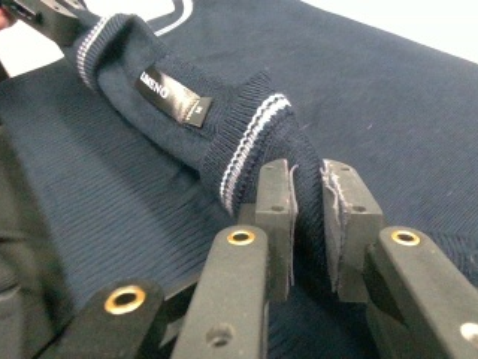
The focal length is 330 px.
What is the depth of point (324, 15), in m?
0.365
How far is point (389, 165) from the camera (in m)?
0.206
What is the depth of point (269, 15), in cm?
37.4
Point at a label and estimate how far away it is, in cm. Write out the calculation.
Position in the image: (175, 96)
Endpoints: (164, 112), (180, 83)
Apparent size = √((180 − 164)² + (112 − 83)²) = 33 px
Actual size ≈ 1.8 cm
Depth = focal length × actual size / apparent size = 330 × 1.8 / 33 = 18.0 cm
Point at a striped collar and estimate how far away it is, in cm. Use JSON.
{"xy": [262, 127], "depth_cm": 12.5}
